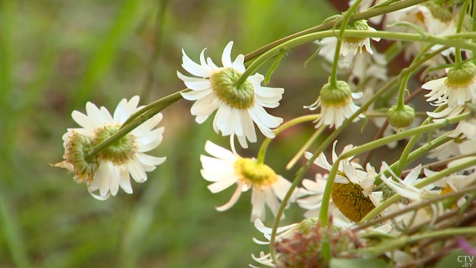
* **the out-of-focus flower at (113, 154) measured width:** 3.8 cm.
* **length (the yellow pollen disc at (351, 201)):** 1.4 cm.
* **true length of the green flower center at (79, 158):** 1.7 cm.
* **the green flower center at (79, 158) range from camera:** 32.7 cm.
